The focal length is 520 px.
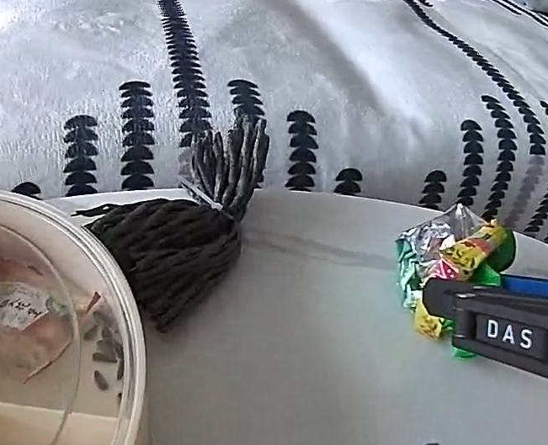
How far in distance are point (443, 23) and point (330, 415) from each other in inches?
25.73

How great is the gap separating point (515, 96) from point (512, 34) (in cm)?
24.1

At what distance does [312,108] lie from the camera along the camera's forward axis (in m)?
0.464

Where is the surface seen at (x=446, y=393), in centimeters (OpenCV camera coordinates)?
(9.9, 9.3, 26.9)

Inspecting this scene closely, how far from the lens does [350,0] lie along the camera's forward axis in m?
0.710

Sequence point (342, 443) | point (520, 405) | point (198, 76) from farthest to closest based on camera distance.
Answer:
1. point (198, 76)
2. point (520, 405)
3. point (342, 443)

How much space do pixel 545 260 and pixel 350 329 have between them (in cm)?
19.7

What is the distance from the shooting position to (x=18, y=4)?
0.551 metres

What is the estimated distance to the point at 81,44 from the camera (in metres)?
0.473

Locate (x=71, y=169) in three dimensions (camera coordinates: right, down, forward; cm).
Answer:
(-16.2, -4.7, 39.8)

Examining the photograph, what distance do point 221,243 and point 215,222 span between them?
0.019 meters

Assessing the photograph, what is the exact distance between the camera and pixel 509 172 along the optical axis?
20.69 inches

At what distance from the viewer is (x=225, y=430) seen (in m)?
0.234

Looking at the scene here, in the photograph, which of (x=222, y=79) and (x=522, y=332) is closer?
(x=522, y=332)

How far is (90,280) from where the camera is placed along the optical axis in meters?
0.232

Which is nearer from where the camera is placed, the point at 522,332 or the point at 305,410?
the point at 522,332

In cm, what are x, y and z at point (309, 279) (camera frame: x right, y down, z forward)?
(2.2, 3.5, 32.0)

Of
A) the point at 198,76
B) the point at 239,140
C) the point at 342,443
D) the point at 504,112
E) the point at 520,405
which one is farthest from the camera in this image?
the point at 504,112

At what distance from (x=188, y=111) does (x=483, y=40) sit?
0.485 metres

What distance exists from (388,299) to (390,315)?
0.042 feet

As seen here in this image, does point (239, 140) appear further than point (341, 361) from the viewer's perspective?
Yes

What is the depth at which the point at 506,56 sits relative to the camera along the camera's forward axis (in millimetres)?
644

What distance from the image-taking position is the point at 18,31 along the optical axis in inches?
19.11
